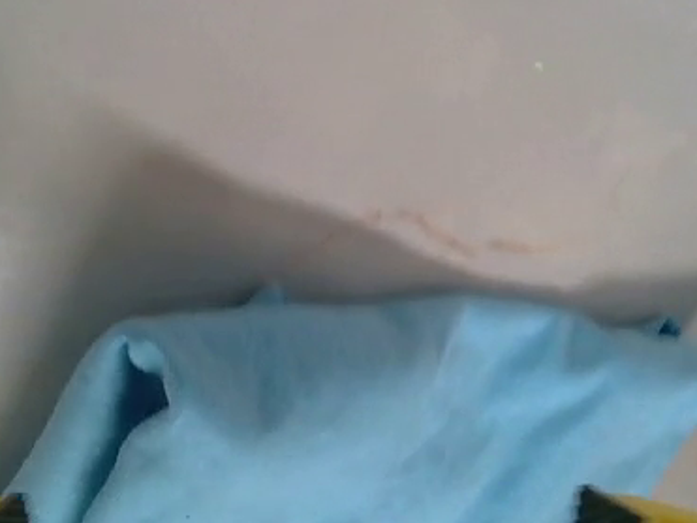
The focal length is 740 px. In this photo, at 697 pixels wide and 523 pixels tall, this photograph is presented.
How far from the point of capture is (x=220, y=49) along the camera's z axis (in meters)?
0.114

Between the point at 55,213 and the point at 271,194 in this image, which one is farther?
the point at 271,194

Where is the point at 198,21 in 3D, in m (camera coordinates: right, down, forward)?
(-0.023, -0.036, 0.109)

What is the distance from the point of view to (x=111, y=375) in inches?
4.34

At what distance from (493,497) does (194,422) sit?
0.531 ft

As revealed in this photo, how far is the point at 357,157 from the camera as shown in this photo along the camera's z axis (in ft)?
0.478

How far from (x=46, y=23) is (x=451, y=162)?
0.305 ft

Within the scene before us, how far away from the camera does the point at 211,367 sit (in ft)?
0.390

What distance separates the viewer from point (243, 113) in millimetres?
124

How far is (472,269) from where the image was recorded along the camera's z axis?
19.4 cm

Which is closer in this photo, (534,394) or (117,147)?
(117,147)

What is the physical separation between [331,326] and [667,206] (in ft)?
0.446

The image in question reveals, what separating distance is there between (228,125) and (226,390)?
0.044 metres

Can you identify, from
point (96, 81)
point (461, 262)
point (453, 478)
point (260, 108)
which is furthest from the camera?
point (453, 478)

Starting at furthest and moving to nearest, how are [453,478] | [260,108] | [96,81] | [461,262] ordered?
[453,478]
[461,262]
[260,108]
[96,81]

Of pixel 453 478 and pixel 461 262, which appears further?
pixel 453 478

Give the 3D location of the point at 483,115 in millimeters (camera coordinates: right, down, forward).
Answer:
(29, -31, 161)

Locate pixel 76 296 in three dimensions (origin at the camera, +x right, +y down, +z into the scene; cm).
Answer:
(-4.7, 0.6, 12.5)

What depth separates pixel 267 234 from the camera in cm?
14.4

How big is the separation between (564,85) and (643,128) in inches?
1.70

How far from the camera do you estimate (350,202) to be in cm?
15.2

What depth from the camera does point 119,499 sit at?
0.114 metres

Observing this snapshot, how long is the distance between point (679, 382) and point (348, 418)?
17.7 cm
